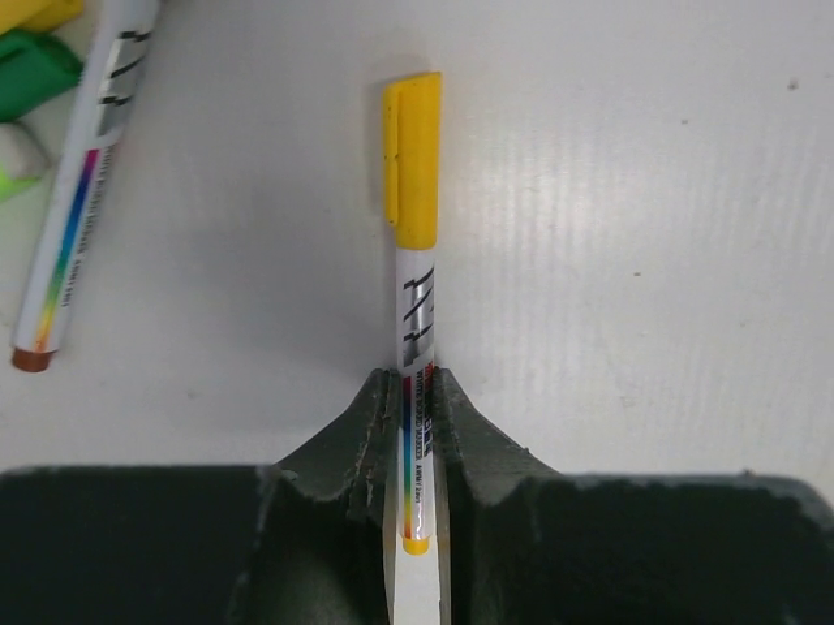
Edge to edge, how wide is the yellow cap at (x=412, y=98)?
13 mm
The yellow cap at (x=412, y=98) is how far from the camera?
116 mm
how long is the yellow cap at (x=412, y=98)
40 mm
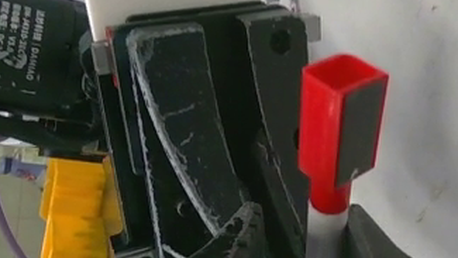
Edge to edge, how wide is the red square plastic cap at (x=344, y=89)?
17 mm
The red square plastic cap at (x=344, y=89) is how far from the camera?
105 mm
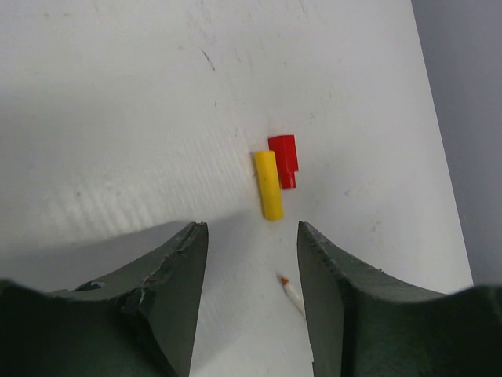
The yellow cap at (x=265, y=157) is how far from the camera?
176 mm
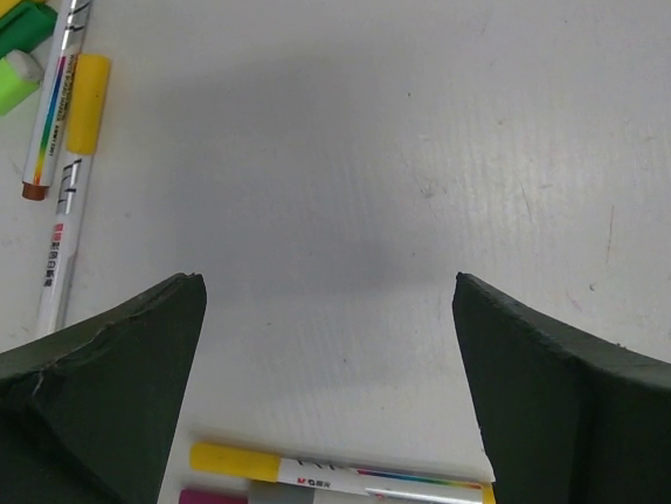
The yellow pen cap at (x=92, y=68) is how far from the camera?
188 mm
